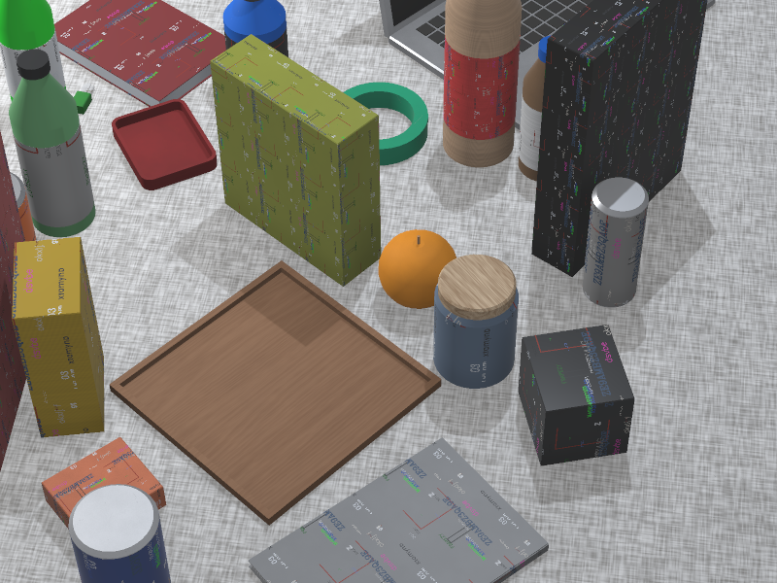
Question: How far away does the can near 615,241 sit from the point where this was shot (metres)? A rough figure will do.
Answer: 1.7 m

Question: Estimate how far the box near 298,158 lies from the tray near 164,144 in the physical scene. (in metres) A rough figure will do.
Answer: 0.3 m

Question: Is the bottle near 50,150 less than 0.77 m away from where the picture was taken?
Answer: no

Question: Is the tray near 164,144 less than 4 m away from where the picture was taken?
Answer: yes

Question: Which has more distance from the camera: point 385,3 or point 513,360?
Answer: point 385,3

